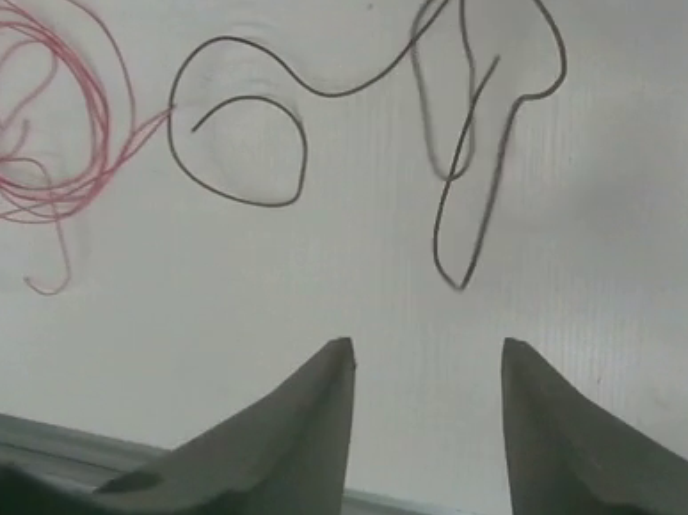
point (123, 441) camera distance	18.4 inches.
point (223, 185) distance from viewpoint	15.6 inches.
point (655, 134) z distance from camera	11.9 inches.
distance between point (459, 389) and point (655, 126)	6.5 inches.
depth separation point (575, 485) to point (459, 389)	11.6 inches.
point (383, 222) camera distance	14.2 inches.
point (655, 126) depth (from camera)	11.8 inches.
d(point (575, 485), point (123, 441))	17.3 inches.
